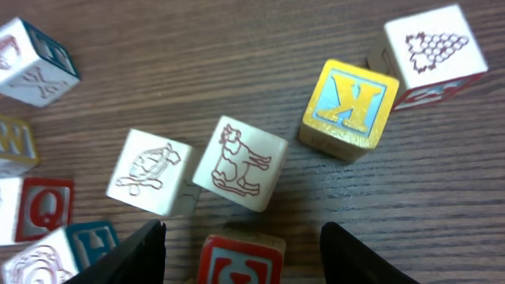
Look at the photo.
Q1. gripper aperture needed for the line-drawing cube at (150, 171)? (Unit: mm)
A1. 37 millimeters

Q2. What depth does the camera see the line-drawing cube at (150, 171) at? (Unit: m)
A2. It's 0.11 meters away.

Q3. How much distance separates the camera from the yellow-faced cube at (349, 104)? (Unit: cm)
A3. Around 10 centimeters.

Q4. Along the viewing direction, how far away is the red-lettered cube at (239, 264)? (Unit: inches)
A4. That's 4 inches.

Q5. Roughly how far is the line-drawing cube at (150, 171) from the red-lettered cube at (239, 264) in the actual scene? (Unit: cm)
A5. 5 centimeters or so.

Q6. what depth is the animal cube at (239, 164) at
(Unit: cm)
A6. About 10 centimeters.

